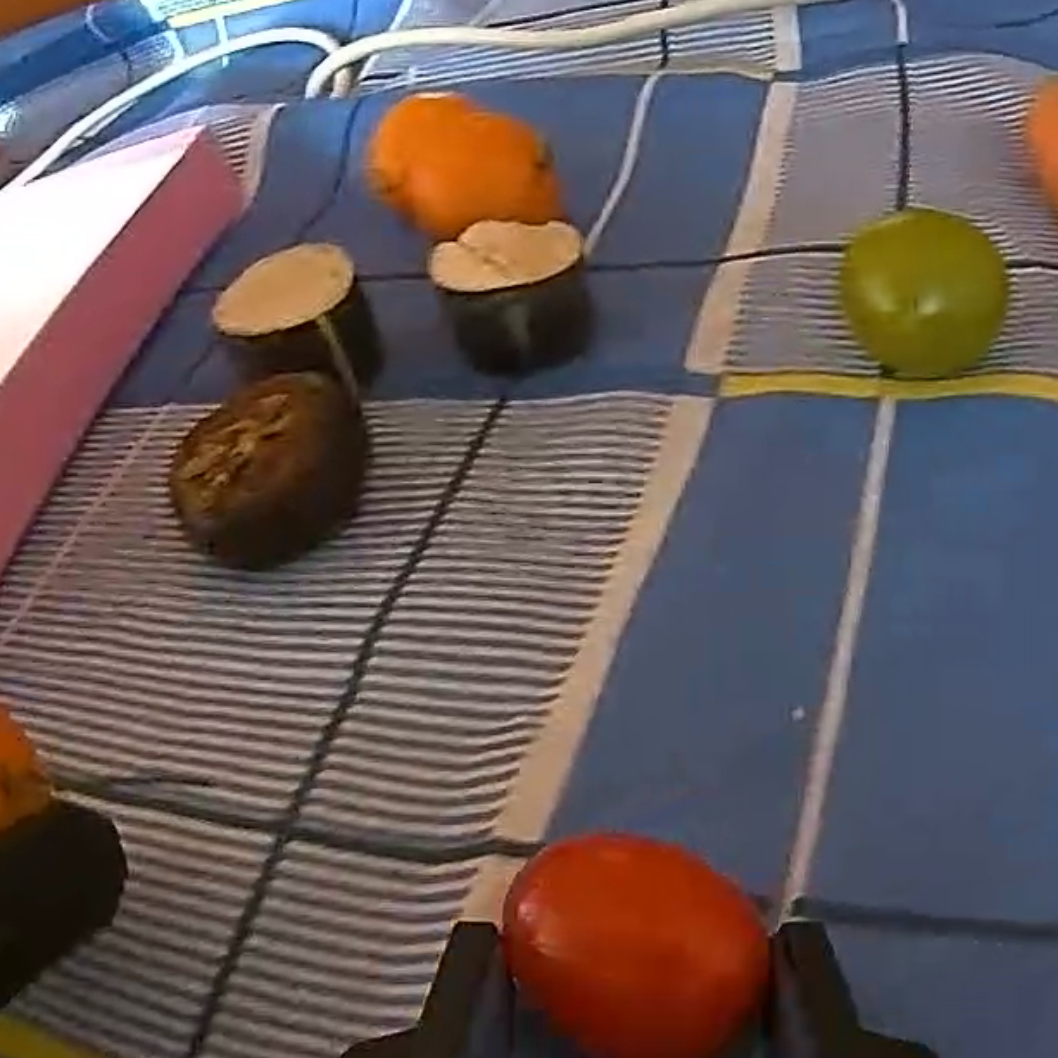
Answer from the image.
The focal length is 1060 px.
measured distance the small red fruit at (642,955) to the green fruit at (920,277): 13.5 cm
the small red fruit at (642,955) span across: 3.0 cm
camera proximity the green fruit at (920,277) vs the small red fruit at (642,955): the small red fruit
